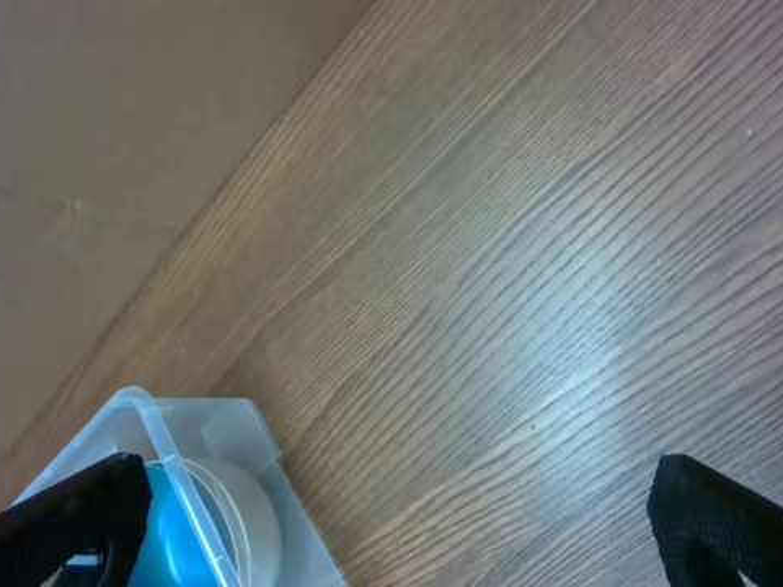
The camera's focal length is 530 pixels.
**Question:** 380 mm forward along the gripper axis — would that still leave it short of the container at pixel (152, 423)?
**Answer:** no

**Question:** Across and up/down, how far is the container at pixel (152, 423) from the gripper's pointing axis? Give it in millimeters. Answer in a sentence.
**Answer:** Move the gripper 183 mm to the left and 186 mm down.

